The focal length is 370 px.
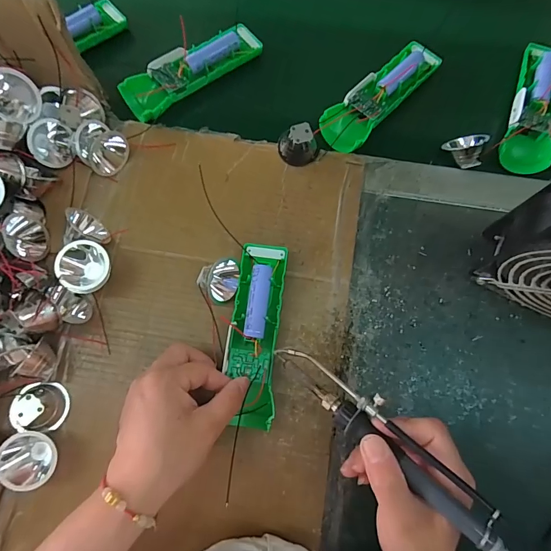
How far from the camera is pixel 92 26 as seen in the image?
409mm

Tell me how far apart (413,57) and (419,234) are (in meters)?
0.18

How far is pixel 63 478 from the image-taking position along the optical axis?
313 mm

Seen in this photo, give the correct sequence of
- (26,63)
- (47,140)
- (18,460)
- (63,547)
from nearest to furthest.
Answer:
1. (63,547)
2. (18,460)
3. (26,63)
4. (47,140)

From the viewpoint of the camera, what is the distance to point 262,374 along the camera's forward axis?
1.020 feet

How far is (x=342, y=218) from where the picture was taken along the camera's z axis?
366mm

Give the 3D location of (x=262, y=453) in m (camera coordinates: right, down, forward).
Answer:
(-0.011, 0.154, 0.321)

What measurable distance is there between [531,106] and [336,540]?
437mm

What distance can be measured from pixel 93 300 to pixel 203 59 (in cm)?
26.6

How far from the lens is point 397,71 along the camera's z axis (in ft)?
1.23

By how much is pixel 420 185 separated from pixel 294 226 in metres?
0.13

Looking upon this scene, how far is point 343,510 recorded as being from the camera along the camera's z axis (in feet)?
1.03

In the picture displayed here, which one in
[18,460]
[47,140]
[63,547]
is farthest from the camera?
[47,140]

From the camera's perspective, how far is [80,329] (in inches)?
13.74

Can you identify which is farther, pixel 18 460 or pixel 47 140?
pixel 47 140

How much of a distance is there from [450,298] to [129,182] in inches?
13.23

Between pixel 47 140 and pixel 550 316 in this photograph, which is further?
pixel 47 140

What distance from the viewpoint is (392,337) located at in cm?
34.9

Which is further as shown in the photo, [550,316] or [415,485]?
[550,316]

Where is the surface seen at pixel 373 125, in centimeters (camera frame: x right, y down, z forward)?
(9.9, -15.1, 37.5)

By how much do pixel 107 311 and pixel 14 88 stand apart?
213mm

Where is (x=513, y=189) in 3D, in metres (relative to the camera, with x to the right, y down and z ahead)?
(0.234, -0.084, 0.361)

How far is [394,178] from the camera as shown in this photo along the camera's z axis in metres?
0.38
